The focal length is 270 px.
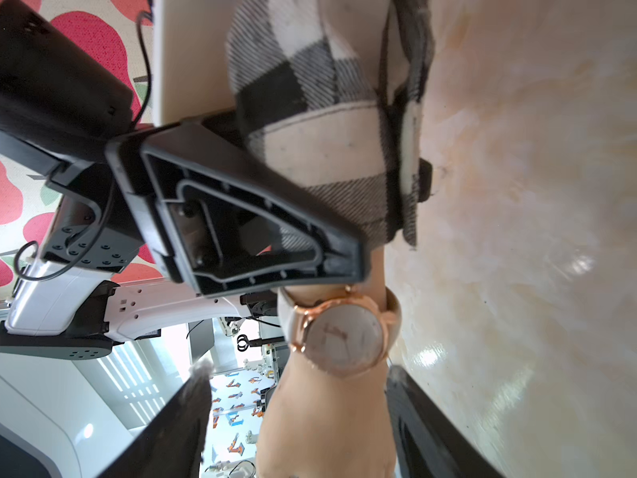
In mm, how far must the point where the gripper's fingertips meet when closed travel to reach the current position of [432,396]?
173

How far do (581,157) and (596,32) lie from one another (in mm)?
41

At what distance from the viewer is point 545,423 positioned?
0.141 m

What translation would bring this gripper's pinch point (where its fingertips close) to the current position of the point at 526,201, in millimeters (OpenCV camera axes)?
(107, -66, 42)

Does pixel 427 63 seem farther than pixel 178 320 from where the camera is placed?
No

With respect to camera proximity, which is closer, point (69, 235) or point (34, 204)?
point (69, 235)

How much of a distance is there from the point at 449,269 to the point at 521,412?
3.07 inches

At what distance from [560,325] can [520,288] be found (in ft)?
0.068

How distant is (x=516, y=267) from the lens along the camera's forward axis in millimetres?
146

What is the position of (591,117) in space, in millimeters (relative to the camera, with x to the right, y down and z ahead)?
(102, -43, 112)

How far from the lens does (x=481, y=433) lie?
180mm

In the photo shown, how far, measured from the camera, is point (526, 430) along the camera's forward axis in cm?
15.1

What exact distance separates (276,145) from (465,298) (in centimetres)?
16.1

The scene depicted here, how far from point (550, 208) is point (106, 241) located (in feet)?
0.838

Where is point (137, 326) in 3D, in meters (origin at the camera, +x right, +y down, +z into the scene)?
(-0.215, 0.096, 0.297)

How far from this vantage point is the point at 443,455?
6.7cm

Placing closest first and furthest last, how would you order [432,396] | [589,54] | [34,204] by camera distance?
[589,54] < [432,396] < [34,204]

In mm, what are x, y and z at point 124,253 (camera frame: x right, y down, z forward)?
(-146, 10, 187)

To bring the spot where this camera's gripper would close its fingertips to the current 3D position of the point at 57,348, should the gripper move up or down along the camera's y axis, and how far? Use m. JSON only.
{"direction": "down", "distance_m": 0.061}

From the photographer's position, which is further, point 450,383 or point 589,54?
point 450,383

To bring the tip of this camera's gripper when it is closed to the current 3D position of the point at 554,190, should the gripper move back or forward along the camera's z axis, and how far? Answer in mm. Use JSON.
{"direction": "forward", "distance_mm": 31}

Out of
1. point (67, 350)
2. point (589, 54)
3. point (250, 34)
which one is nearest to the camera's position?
point (250, 34)

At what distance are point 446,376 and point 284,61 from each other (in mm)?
216

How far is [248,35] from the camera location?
0.061 metres

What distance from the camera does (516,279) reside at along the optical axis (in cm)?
14.6

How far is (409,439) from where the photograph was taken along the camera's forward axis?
0.285 feet

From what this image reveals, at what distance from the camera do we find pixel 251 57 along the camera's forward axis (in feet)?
0.205
